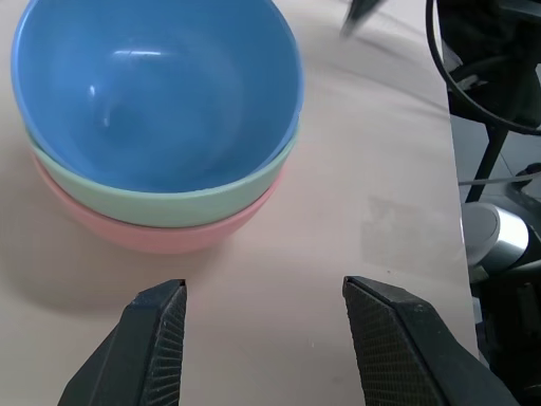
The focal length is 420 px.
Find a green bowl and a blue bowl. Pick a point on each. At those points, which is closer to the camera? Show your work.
Green bowl: at (167, 202), depth ≈ 16.6 cm
Blue bowl: at (155, 89), depth ≈ 25.3 cm
Depths: 16.6 < 25.3
Closer: green bowl
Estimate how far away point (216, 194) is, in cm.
16.8
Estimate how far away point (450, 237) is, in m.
0.296
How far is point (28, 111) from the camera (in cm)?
17.1
